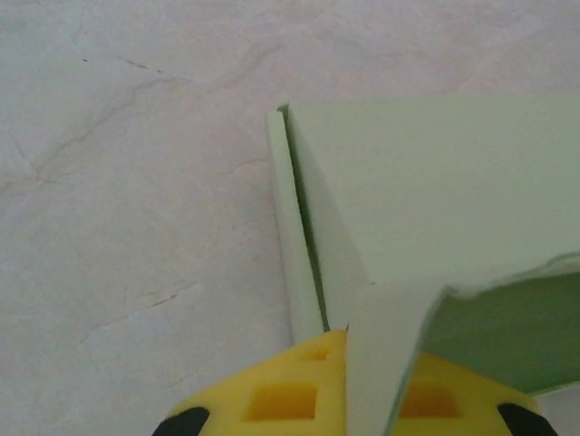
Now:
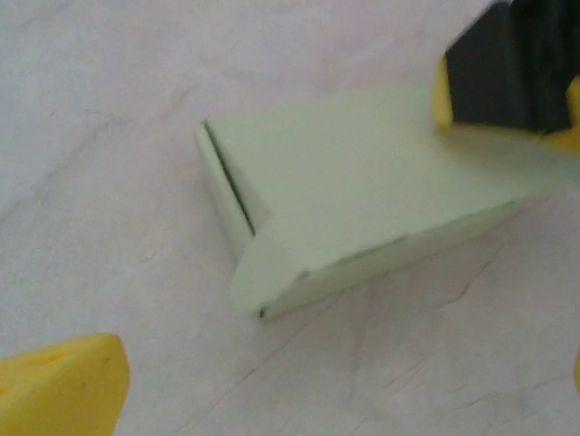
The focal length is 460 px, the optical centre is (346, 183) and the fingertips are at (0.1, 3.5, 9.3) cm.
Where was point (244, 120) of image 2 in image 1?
[339, 111]
